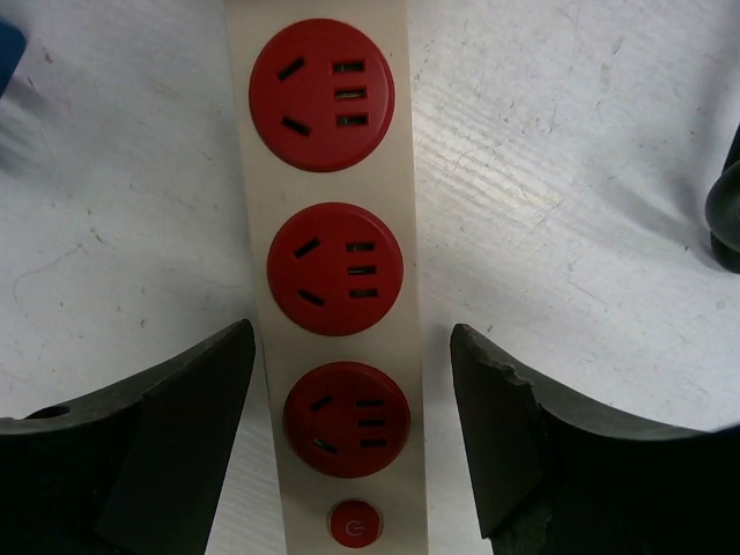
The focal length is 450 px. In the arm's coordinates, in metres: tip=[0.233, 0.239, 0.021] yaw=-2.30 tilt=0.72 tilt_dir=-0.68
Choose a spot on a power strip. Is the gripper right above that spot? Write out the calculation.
Power strip: at (319, 66)
Where the gripper would land: (351, 334)
Offset right in the image ≈ -0.006 m
Offset up in the image ≈ 0.076 m
Image right, in the arm's axes = (cos(yaw), sin(yaw)) = (cos(-2.30), sin(-2.30)) = (-0.666, -0.746)
Image up, in the arm's axes = (-sin(yaw), cos(yaw)) = (0.746, -0.666)
Move = offset right × image right + offset up × image up = -0.006 × (-0.666, -0.746) + 0.076 × (0.746, -0.666) = (0.061, -0.046) m
New position = tip + move = (0.233, 0.239) + (0.061, -0.046) = (0.294, 0.193) m
Distance to move = √(0.061² + (-0.046)²) = 0.076 m
Lined up (within 0.02 m)? 0.076 ≥ 0.02, so no
